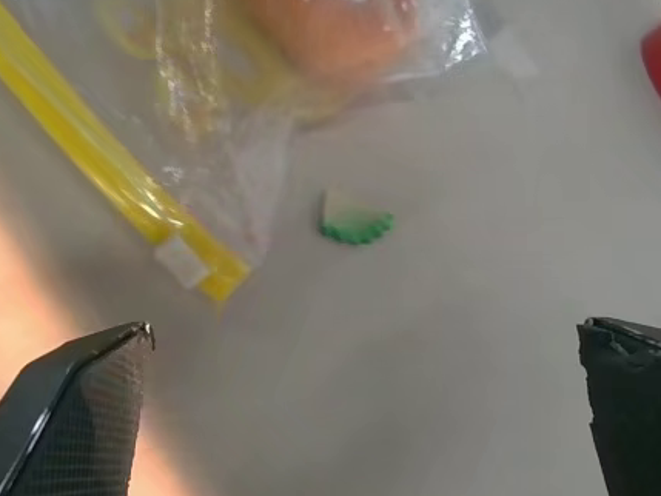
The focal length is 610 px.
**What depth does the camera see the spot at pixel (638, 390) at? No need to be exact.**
Estimated at 8 cm.

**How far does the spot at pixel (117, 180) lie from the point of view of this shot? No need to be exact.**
I'd estimate 15 cm.

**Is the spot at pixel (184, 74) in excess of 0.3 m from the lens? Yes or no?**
No

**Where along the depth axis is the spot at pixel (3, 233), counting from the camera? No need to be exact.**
The spot at pixel (3, 233) sits about 13 cm away.

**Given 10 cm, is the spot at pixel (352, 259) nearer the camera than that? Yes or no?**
No

